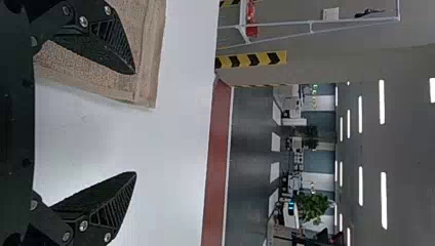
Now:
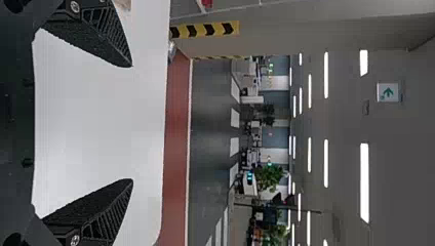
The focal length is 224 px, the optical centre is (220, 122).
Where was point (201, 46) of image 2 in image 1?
[244, 76]
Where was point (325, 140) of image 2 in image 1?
[382, 173]
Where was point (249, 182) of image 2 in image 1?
[291, 213]
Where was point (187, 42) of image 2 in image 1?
[229, 72]
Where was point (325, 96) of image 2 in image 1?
[381, 122]
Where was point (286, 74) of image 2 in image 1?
[332, 93]
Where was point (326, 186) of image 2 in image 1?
[385, 227]
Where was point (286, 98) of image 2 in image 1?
[332, 120]
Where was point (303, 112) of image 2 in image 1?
[351, 136]
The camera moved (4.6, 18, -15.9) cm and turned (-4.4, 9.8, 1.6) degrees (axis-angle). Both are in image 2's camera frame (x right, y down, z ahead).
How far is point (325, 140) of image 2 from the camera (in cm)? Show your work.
Same point in image 1: (382, 173)
Lens distortion: small
Without the rotation = (382, 173) rotated by (4.4, -9.8, -1.6) degrees = (329, 148)
Parallax in y = 148 - 140 = 8 px, too small to triangulate
Depth ~ 623.4 cm
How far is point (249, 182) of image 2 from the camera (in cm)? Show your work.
Same point in image 1: (291, 213)
Lens distortion: small
Without the rotation = (291, 213) rotated by (4.4, -9.8, -1.6) degrees = (251, 189)
Parallax in y = 189 - 182 = 7 px, too small to triangulate
Depth ~ 739.7 cm
